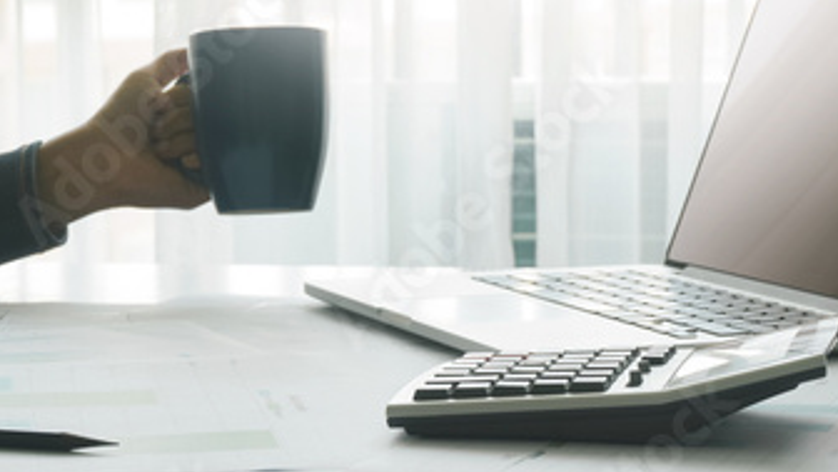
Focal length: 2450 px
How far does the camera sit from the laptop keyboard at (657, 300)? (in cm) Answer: 124.2 centimeters.
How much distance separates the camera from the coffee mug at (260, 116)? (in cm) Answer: 129.0 centimeters.
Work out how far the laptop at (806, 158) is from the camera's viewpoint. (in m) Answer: Roughly 1.274 meters.
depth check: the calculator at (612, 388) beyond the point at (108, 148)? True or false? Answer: false
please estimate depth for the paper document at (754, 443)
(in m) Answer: Roughly 0.954 meters.
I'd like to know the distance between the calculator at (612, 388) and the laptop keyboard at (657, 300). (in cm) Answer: Just about 29.3 centimeters.
